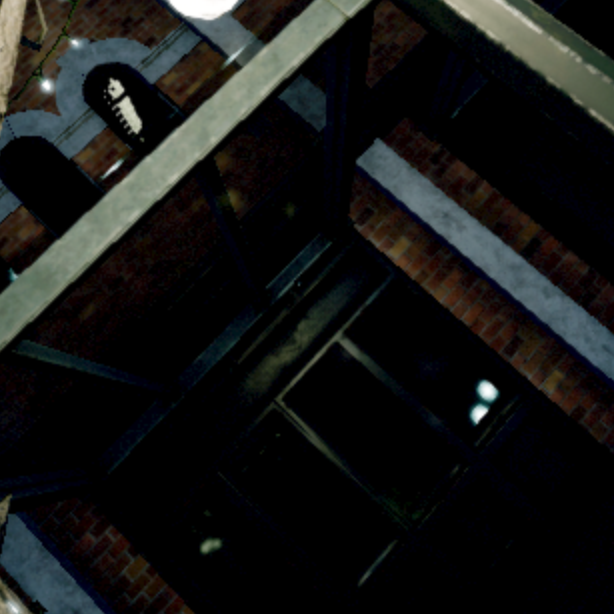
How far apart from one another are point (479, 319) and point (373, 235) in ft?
3.58

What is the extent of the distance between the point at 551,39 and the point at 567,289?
4.43 metres

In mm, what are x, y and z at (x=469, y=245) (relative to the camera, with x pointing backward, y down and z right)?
(-5068, -517, 1300)

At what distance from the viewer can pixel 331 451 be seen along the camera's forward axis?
5.08 m

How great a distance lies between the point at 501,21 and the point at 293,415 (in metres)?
4.29

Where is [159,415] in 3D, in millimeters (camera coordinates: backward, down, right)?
(-4989, 805, -1130)

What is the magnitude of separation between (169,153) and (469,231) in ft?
11.0

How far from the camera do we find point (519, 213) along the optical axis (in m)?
5.28

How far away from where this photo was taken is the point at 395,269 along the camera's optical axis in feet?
17.5

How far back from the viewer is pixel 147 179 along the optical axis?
2251 mm

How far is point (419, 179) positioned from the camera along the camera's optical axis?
518cm

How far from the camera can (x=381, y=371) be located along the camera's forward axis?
518 cm

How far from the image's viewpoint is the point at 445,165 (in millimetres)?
5368

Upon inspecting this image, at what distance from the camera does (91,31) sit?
569 centimetres

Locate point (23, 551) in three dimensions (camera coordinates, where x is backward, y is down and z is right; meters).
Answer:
(-4.71, 1.72, -2.02)

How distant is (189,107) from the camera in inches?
217
